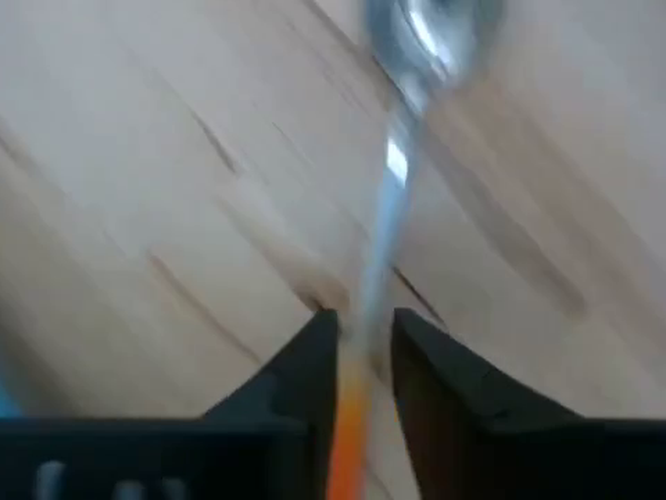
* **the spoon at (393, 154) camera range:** 10.9 cm.
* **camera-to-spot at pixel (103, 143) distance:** 11.8 cm.
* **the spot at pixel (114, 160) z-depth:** 11.8 cm.
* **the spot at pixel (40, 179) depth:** 11.9 cm.
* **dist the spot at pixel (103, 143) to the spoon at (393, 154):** 7.6 cm.
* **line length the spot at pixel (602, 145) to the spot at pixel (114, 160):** 12.0 cm.
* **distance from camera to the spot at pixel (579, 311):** 10.4 cm.
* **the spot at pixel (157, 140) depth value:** 11.7 cm.
